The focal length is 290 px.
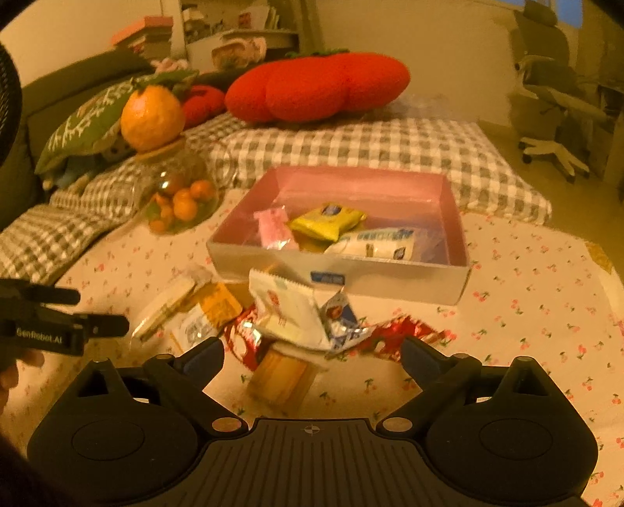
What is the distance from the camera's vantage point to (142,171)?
36.8cm

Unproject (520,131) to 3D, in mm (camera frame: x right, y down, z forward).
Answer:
(1569, -1045, 1607)

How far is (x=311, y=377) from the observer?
0.207 metres

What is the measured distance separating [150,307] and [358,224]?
0.851 feet

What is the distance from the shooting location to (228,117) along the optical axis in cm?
70.9

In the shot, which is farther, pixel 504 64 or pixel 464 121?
pixel 504 64

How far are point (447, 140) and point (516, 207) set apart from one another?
0.492 feet

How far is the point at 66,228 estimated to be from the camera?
36.5 centimetres

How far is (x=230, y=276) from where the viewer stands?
0.307 meters

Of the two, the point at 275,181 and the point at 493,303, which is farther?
the point at 275,181

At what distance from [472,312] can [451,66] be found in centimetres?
216.5

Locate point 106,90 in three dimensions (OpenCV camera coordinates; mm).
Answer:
(-496, -428, 465)

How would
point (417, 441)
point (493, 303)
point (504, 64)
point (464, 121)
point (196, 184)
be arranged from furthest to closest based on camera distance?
point (504, 64) > point (464, 121) > point (196, 184) > point (493, 303) > point (417, 441)

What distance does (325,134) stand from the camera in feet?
1.462

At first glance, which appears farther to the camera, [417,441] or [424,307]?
[424,307]

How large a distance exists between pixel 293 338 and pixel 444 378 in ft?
0.454

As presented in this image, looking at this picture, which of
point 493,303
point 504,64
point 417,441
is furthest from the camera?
point 504,64

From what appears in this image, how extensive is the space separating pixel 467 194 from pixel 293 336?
12.97 inches

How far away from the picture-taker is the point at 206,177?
1.386 ft

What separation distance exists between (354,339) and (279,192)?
0.979 ft

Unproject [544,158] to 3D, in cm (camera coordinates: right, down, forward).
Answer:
(152.9, -72.9, 136.7)

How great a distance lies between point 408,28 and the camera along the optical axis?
1469mm

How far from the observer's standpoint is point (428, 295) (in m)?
0.251
